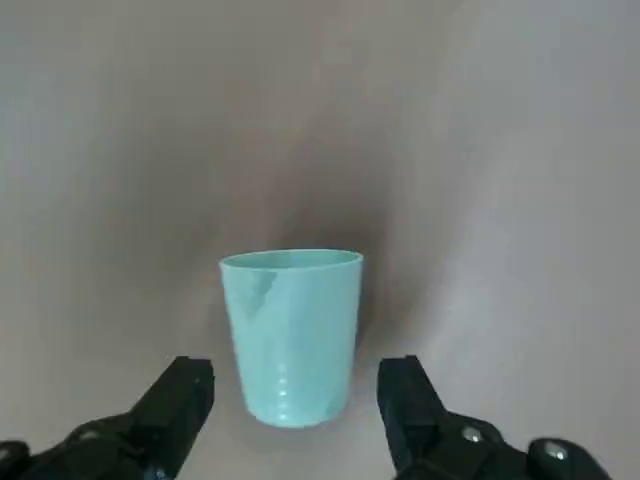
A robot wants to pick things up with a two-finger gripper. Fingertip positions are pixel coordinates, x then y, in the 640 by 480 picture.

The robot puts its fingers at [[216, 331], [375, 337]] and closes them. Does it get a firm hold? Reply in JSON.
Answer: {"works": true}

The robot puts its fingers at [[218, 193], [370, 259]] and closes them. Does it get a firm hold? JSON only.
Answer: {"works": false, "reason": "slips"}

